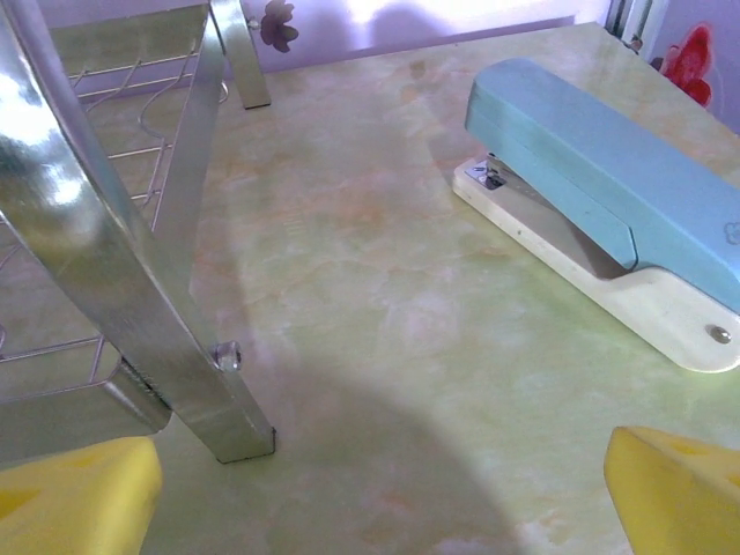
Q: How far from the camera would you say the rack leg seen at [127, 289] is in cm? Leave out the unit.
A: 9.6
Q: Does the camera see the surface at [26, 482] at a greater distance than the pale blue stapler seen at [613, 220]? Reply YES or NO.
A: NO
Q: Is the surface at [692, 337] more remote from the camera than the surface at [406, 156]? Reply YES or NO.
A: NO
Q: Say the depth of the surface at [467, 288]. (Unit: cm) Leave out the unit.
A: 20.3
